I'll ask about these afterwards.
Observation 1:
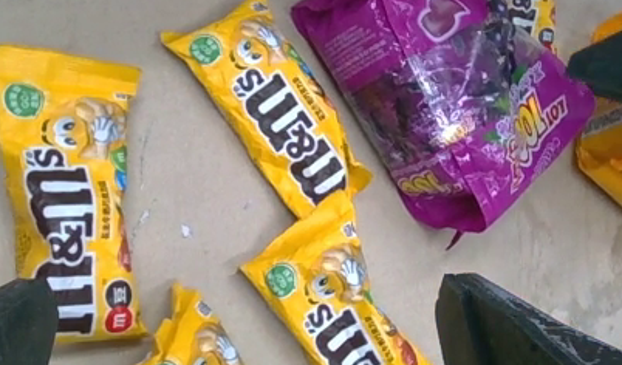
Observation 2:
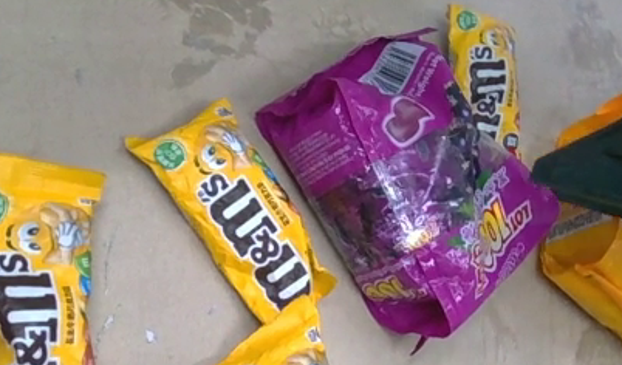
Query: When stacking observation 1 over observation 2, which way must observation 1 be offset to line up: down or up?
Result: down
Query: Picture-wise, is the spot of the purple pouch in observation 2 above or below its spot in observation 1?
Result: below
